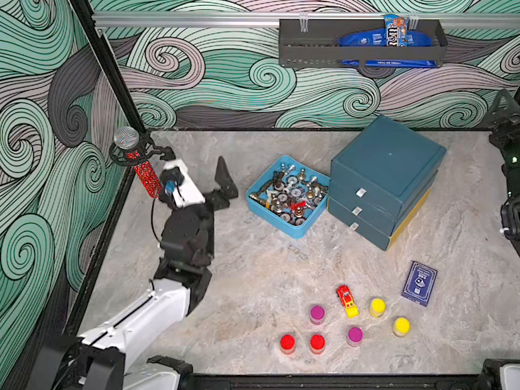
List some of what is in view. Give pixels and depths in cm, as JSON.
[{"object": "teal drawer cabinet", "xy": [381, 182], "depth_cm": 82.1}, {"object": "red yellow toy car", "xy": [344, 293], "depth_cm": 86.7}, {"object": "blue snack packet", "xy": [368, 36], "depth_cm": 94.3}, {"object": "blue playing card box", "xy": [419, 281], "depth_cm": 89.1}, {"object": "blue tray of hardware", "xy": [291, 195], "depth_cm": 106.4}, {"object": "black tripod with red microphone", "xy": [131, 147], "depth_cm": 84.0}]
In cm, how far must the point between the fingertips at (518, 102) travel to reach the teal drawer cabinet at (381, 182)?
30.2
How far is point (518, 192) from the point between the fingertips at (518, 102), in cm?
20.2
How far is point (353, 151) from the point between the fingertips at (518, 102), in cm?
34.6
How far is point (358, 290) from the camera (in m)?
0.899
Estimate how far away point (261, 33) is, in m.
1.025
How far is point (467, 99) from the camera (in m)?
1.198
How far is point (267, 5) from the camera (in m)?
0.968
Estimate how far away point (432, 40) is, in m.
0.961
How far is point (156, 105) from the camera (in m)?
1.205
